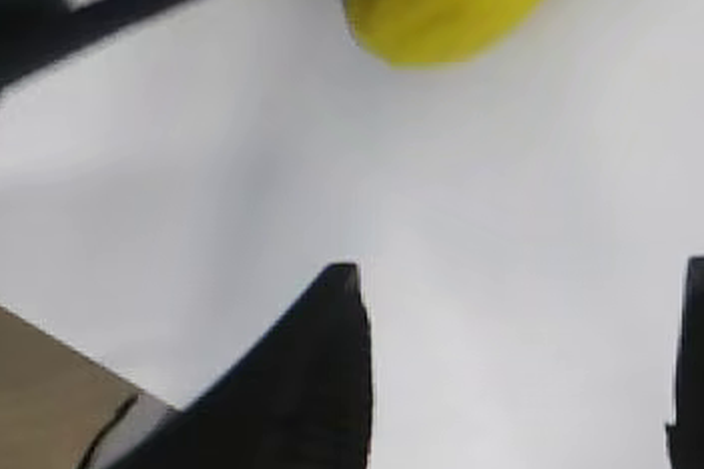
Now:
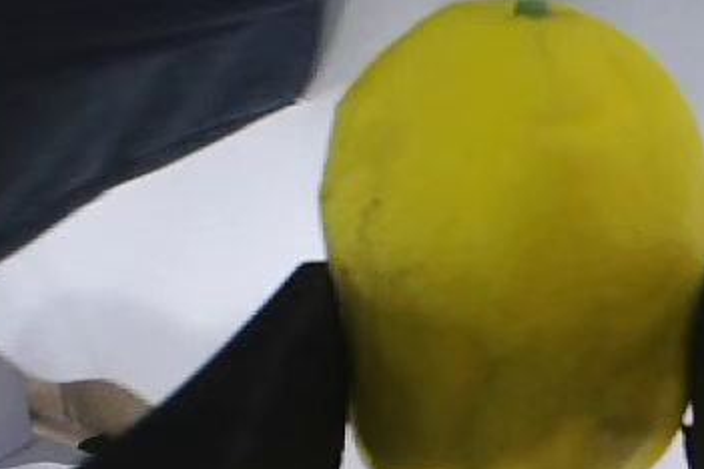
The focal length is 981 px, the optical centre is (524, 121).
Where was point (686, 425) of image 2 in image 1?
on the gripper
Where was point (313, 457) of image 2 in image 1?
on the gripper
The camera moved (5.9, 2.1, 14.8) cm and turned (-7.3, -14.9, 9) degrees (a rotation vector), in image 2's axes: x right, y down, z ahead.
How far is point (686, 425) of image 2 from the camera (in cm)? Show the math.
In image 1: it moves with the camera, so can't triangulate
Depth by eye ≈ 11.9 cm
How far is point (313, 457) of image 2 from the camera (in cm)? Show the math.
In image 1: it moves with the camera, so can't triangulate
Depth by eye ≈ 10.1 cm
